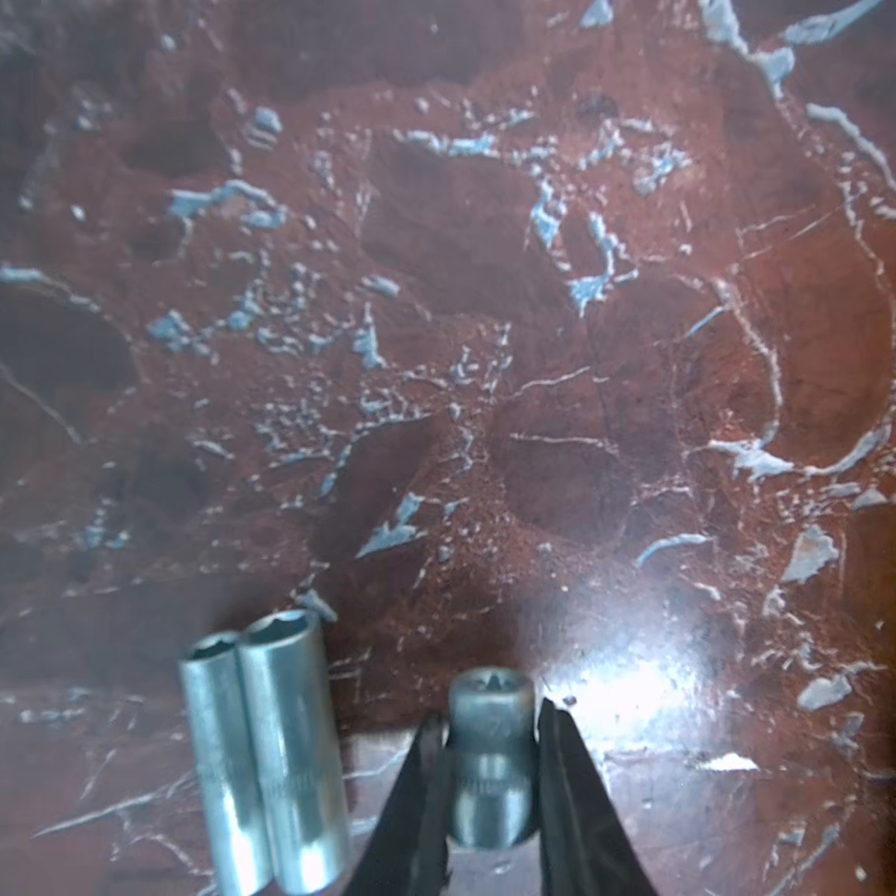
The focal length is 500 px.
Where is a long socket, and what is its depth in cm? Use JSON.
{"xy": [283, 651], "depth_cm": 9.2}
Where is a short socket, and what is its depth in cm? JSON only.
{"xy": [492, 695], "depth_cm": 8.9}
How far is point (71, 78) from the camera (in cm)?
9.0
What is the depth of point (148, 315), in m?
0.095
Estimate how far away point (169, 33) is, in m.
0.090
